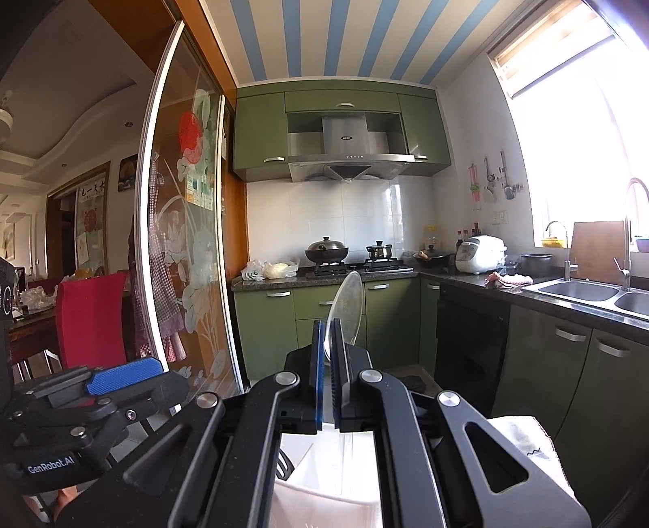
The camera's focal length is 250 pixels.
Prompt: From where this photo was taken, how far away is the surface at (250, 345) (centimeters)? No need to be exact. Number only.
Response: 163

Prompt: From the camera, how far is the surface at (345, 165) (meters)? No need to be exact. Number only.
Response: 1.77

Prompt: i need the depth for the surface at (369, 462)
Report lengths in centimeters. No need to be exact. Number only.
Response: 26

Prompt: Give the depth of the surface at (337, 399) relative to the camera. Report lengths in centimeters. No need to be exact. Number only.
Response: 7

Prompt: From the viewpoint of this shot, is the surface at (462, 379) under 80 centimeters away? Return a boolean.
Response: false

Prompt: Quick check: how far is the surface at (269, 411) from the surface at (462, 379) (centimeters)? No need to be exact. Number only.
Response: 140

